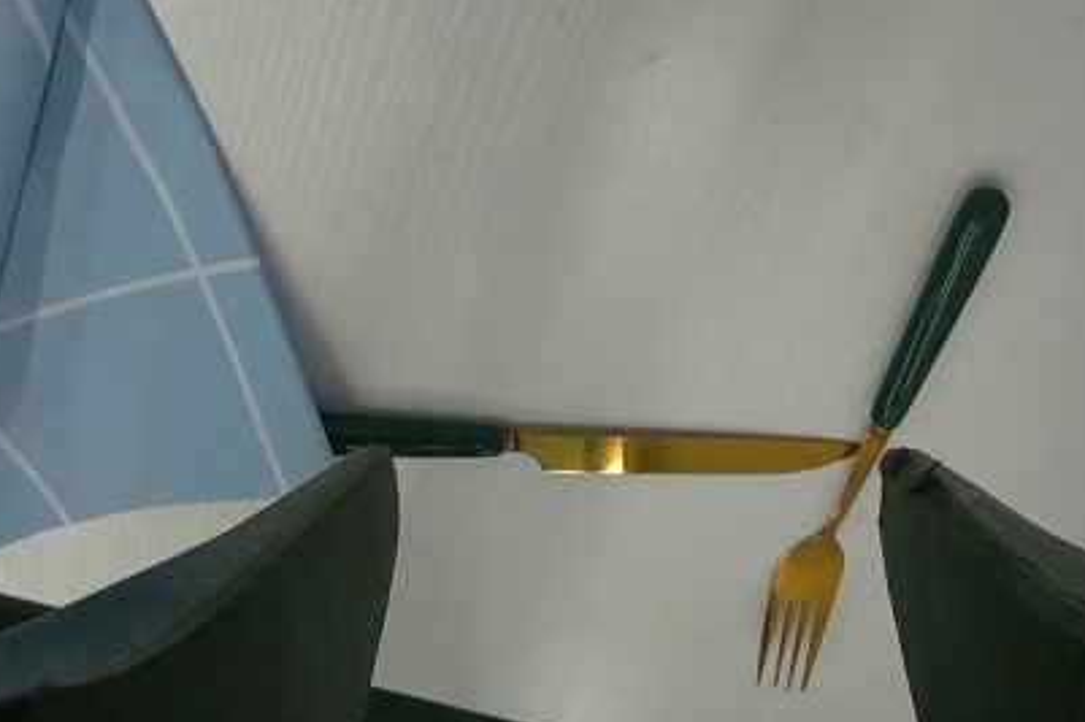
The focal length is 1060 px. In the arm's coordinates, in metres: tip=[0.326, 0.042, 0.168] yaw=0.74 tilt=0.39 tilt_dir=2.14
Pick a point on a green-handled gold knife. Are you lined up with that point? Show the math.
Green-handled gold knife: pixel (412, 436)
Where the gripper would land: (598, 125)
Error right in the picture ≈ -0.061 m
Error up in the picture ≈ -0.098 m
Picture right, in the arm's axes = (cos(yaw), sin(yaw)) = (cos(0.74), sin(0.74)) = (0.738, 0.674)
Picture up, in the arm's axes = (-sin(yaw), cos(yaw)) = (-0.674, 0.738)
Move = error right * picture right + error up * picture up = -0.061 * (0.738, 0.674) + (-0.098) * (-0.674, 0.738) = (0.021, -0.113) m
Goal = tip + move = (0.326, 0.042) + (0.021, -0.113) = (0.347, -0.071) m
Distance to move = sqrt(0.021^2 + (-0.113)^2) = 0.115 m
Lined up (within 0.02 m)? 0.115 >= 0.02, so no
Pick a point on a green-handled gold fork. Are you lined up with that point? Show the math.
Green-handled gold fork: pixel (807, 571)
Where the gripper would land: (598, 125)
Error right in the picture ≈ 0.070 m
Error up in the picture ≈ -0.162 m
Picture right, in the arm's axes = (cos(yaw), sin(yaw)) = (cos(0.74), sin(0.74)) = (0.738, 0.674)
Picture up, in the arm's axes = (-sin(yaw), cos(yaw)) = (-0.674, 0.738)
Move = error right * picture right + error up * picture up = 0.070 * (0.738, 0.674) + (-0.162) * (-0.674, 0.738) = (0.161, -0.072) m
Goal = tip + move = (0.326, 0.042) + (0.161, -0.072) = (0.487, -0.030) m
Distance to move = sqrt(0.161^2 + (-0.072)^2) = 0.176 m
Lined up (within 0.02 m)? 0.176 >= 0.02, so no
